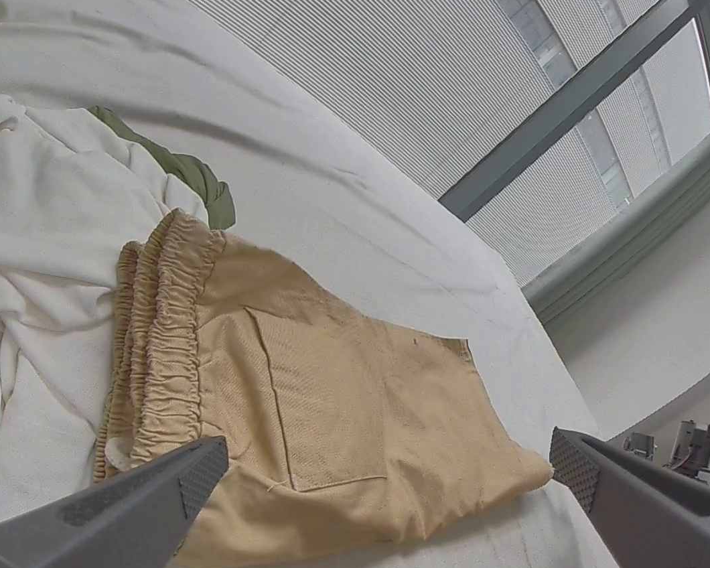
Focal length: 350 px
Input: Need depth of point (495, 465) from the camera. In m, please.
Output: 0.322 m
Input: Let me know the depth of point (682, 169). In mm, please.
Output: 1264 mm
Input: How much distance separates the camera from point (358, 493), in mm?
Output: 189 mm
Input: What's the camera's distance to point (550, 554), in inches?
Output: 13.3 in
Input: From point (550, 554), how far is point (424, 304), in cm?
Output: 40.6 cm
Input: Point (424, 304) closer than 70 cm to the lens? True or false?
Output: true
